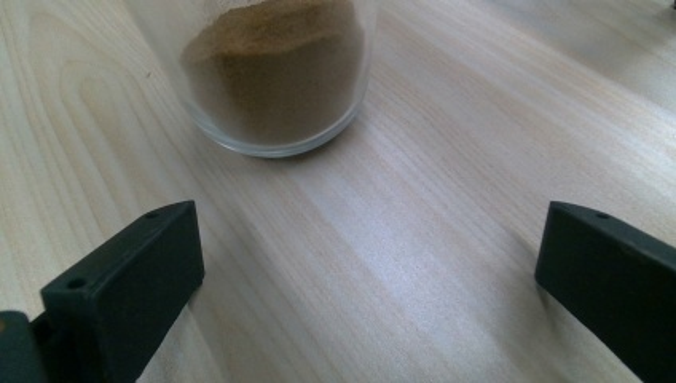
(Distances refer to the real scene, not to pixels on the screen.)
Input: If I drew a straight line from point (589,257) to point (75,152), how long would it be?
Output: about 172 mm
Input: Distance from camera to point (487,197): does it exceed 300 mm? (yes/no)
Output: no
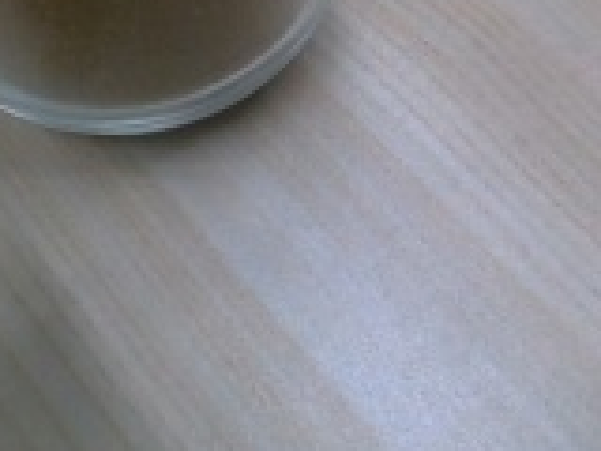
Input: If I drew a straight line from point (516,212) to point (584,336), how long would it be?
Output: about 21 mm
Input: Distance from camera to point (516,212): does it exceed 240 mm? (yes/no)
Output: no
